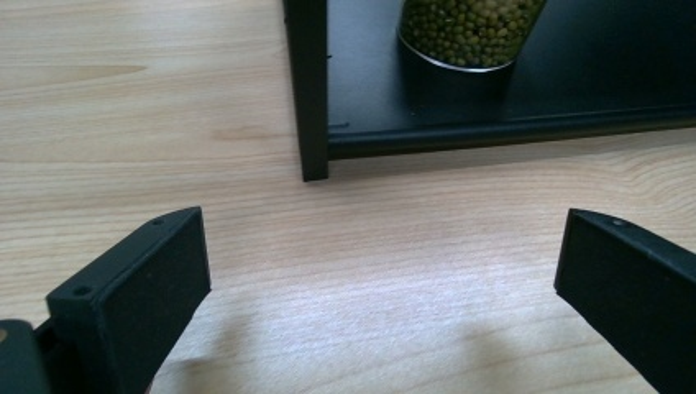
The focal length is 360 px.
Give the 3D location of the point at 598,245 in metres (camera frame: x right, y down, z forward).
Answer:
(0.054, 0.011, 0.076)

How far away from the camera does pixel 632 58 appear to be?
0.612ft

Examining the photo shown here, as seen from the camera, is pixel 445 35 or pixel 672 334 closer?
pixel 672 334

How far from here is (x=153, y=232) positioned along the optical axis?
0.237ft

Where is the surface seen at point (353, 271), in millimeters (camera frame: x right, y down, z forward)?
(2, 25, 117)

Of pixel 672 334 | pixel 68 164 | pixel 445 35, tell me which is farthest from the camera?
pixel 445 35

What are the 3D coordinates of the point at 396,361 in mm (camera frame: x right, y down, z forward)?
(14, 47, 101)

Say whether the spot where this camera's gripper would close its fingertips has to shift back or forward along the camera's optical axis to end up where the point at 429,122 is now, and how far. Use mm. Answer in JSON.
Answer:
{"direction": "forward", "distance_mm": 32}

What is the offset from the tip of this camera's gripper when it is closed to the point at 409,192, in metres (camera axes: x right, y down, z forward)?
(0.014, -0.008, 0.024)

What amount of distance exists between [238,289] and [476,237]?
0.272 feet

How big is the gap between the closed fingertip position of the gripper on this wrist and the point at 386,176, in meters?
0.033

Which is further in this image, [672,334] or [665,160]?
[665,160]

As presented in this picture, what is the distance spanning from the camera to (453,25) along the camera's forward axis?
154mm

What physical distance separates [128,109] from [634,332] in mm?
189

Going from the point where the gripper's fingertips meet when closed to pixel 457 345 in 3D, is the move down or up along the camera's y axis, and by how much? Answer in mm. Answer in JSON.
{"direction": "down", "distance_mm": 37}

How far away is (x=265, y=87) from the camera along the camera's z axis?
17.0 cm

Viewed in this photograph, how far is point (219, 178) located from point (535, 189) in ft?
0.409

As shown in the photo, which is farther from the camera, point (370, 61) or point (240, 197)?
point (370, 61)

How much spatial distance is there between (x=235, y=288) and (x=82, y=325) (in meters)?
0.059

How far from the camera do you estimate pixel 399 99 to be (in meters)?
0.153

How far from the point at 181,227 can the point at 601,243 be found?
8.9 centimetres

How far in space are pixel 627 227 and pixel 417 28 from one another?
127mm

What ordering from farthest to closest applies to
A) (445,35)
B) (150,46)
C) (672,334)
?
(150,46)
(445,35)
(672,334)

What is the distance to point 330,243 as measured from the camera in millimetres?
122

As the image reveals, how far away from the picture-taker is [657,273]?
0.210 feet

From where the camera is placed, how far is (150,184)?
0.134 m

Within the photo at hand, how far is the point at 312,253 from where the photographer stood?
120 millimetres
